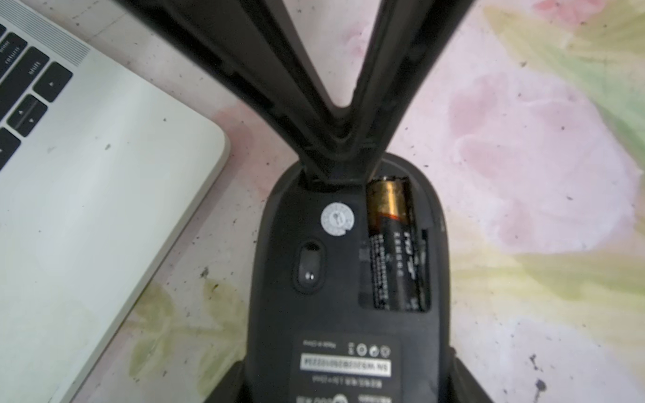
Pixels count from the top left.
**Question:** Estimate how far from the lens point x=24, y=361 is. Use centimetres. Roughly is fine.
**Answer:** Roughly 13 cm from the viewpoint.

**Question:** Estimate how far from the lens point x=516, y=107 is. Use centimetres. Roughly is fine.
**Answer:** Roughly 13 cm from the viewpoint.

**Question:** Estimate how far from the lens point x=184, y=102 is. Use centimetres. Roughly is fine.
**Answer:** Roughly 16 cm from the viewpoint.

